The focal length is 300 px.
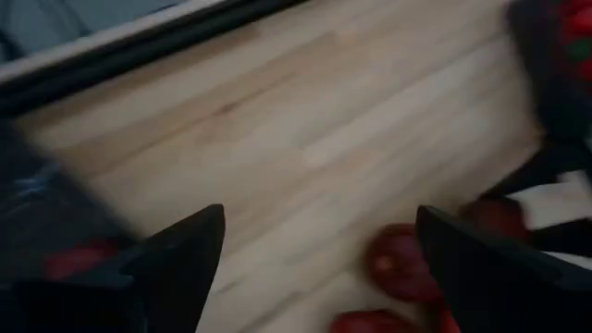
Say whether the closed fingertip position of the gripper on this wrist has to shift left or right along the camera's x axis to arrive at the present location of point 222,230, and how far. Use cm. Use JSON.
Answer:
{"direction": "left", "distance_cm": 3.7}

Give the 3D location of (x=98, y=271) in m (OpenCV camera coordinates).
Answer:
(-0.041, 0.021, 0.061)

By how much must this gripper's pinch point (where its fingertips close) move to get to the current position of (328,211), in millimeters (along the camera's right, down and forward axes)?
(19, 21, 178)

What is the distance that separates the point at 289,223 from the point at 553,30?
38.0 centimetres

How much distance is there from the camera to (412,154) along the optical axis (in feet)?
1.050

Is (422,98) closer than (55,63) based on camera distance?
No

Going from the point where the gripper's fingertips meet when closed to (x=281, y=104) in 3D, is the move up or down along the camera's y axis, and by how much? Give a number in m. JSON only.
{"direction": "up", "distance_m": 0.082}

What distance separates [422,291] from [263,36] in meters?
0.270

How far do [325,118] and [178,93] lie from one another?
138 millimetres

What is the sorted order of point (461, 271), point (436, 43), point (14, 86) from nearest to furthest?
point (461, 271)
point (14, 86)
point (436, 43)

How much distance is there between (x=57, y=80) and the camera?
0.753ft

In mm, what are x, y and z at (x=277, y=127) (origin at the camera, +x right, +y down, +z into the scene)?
(-19, -40, 284)

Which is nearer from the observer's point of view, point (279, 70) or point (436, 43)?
point (279, 70)

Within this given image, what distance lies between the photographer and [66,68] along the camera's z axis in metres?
0.232

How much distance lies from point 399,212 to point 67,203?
0.279m

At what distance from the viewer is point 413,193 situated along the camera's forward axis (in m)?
0.314

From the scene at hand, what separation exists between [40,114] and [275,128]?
0.189 m

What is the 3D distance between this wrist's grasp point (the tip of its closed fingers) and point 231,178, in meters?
0.173

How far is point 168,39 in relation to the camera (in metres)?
0.255

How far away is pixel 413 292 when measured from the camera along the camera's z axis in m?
0.241

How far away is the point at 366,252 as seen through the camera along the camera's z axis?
0.291m

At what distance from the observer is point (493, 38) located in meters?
0.374

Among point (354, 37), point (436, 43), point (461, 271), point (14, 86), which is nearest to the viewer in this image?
point (461, 271)

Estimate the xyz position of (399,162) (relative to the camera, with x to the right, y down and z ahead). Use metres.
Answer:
(0.106, -0.008, 0.314)

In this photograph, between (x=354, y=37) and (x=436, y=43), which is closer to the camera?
(x=354, y=37)

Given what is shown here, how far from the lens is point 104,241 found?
0.621 feet

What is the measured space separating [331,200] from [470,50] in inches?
10.21
